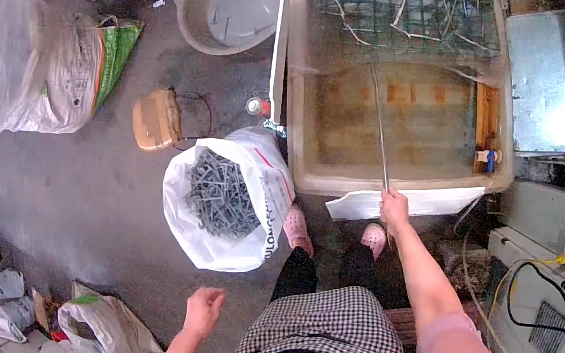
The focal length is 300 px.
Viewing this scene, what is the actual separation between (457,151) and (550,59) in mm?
512

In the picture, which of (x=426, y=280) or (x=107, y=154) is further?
(x=107, y=154)

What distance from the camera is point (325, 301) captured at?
2.318 ft

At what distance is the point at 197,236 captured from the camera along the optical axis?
0.848m

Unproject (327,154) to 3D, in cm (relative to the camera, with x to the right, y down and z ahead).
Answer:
(16.8, -8.5, 110.5)

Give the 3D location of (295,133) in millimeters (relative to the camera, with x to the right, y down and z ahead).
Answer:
(42, -141, 977)

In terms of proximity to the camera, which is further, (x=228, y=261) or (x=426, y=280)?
(x=228, y=261)

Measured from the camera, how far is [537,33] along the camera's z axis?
0.638 meters

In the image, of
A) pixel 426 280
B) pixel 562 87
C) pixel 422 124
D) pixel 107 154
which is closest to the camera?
pixel 426 280

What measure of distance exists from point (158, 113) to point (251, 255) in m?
0.663

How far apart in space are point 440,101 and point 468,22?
330mm

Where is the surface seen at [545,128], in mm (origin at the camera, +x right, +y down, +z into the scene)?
(861, -138, 678)

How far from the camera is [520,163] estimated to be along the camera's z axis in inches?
34.55

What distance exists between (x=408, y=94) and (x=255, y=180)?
2.275ft

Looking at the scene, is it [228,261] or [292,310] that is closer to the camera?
[292,310]

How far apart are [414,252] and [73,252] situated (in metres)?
2.178

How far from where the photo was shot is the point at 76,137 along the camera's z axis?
1.525 metres

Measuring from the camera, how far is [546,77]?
650 millimetres

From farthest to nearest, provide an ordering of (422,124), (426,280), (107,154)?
(107,154)
(422,124)
(426,280)

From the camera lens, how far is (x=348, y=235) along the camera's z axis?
1.166 metres

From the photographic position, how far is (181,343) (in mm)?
434

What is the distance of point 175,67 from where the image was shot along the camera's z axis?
1296 mm

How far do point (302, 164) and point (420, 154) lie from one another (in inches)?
18.42
